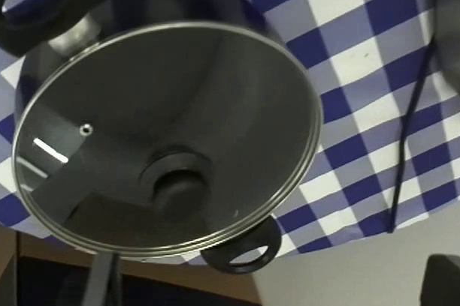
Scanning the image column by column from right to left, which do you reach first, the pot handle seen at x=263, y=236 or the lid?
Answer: the pot handle
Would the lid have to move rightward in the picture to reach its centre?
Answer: yes
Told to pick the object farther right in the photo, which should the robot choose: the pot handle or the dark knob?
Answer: the pot handle
